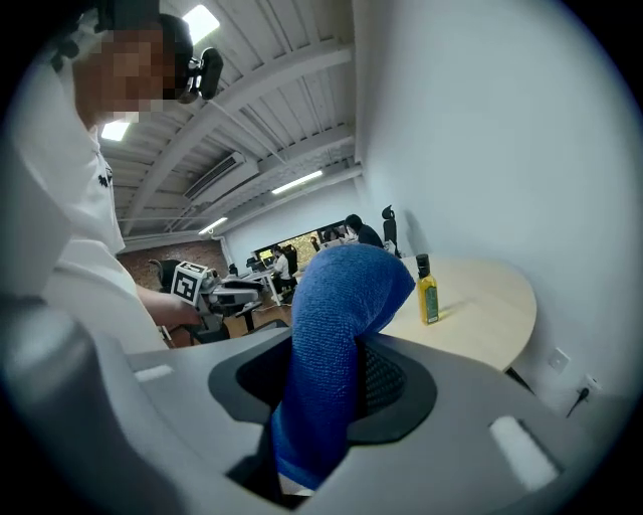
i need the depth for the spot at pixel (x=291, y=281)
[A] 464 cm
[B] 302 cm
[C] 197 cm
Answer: [B] 302 cm
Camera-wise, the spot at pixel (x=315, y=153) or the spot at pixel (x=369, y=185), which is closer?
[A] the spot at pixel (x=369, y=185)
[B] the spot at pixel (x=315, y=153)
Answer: [B] the spot at pixel (x=315, y=153)
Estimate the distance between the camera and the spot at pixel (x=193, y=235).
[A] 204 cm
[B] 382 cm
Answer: [B] 382 cm
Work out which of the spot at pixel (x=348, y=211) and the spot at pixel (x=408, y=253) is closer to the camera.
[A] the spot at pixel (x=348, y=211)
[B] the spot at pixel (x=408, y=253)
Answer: [B] the spot at pixel (x=408, y=253)
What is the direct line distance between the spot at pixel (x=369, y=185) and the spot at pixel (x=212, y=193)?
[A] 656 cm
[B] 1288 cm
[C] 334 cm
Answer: [C] 334 cm
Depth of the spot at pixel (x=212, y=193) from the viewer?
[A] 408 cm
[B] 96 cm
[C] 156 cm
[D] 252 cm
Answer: [D] 252 cm
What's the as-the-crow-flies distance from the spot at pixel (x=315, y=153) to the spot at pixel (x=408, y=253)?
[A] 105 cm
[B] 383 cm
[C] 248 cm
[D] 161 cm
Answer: [C] 248 cm
